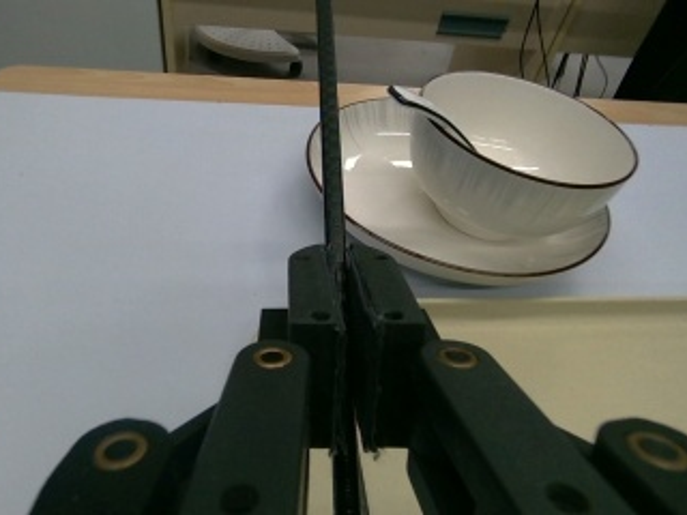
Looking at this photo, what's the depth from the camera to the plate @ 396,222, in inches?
11.0
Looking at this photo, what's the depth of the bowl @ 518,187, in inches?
8.4
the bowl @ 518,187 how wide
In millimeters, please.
99
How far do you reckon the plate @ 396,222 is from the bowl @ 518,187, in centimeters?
7.9
